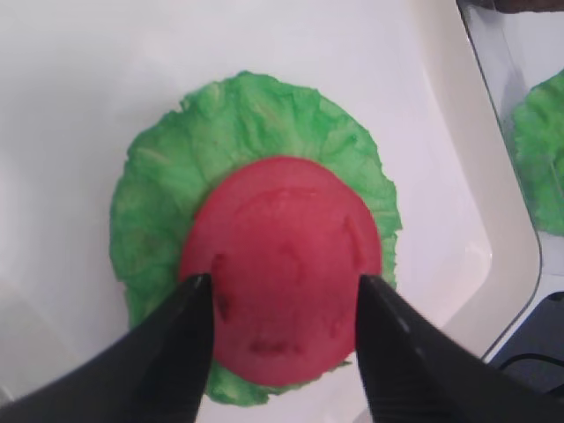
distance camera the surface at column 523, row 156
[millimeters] 268
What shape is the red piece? The red piece is round, like a flat disc.
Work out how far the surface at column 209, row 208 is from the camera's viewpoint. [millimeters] 140
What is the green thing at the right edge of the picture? A leafy, lettuce-like piece
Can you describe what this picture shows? A dark two-fingered gripper hovers over a red tomato-like slice resting on a green lettuce-like leaf in a white container, with another green leaf at the right edge.
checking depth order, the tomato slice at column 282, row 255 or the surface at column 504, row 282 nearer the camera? tomato slice at column 282, row 255
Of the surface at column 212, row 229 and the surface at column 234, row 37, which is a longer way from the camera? surface at column 234, row 37
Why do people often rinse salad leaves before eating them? Rinsing helps wash away dirt, grit and small insects.
